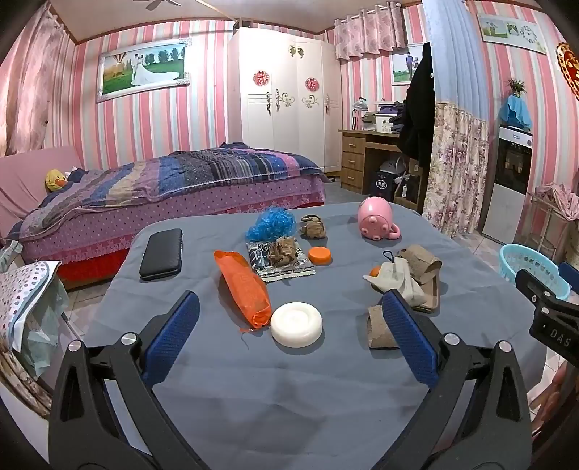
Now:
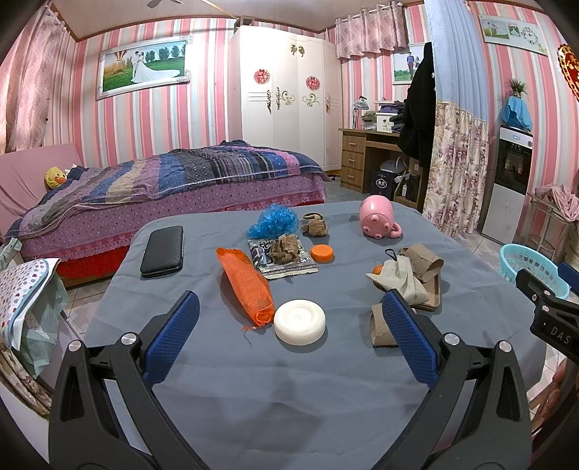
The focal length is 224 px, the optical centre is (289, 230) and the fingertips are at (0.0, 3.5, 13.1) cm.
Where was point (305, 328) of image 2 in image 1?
[301, 330]
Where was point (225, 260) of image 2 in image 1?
[223, 263]
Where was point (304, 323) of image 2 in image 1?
[301, 326]
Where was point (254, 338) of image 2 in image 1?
[251, 341]
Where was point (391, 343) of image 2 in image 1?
[387, 345]
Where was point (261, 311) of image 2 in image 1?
[258, 314]
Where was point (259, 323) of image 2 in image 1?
[256, 326]
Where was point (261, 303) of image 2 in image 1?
[258, 305]
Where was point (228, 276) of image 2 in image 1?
[226, 279]
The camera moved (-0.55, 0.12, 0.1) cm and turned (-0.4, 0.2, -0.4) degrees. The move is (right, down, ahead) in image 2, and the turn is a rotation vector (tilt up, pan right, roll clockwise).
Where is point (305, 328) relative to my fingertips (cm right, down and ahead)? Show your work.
In image 1: (301, 330)
Lens distortion: small
Corrected for the turn = (301, 330) rotated by (0.4, -0.2, 0.4) degrees = (299, 328)
Disparity in x = 299 − 305 = -6 px, too small to triangulate
Depth ≈ 22.8 cm
Right of the camera ≈ 1.7 cm
Down from the camera ≈ 10.7 cm
Offset = (right, down, depth) − fingertips = (1.7, 10.7, 22.8) − (0.0, 3.5, 13.1) = (1.7, 7.2, 9.7) cm
Between the fingers? no
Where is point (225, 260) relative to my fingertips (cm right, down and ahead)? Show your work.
In image 1: (223, 263)
Lens distortion: small
Corrected for the turn = (223, 263) rotated by (0.4, -0.2, 0.4) degrees = (222, 261)
Disparity in x = 222 − 225 = -3 px, too small to triangulate
Depth ≈ 30.1 cm
Right of the camera ≈ -8.8 cm
Down from the camera ≈ 4.2 cm
Offset = (right, down, depth) − fingertips = (-8.8, 4.2, 30.1) − (0.0, 3.5, 13.1) = (-8.8, 0.7, 17.0) cm
Between the fingers? no
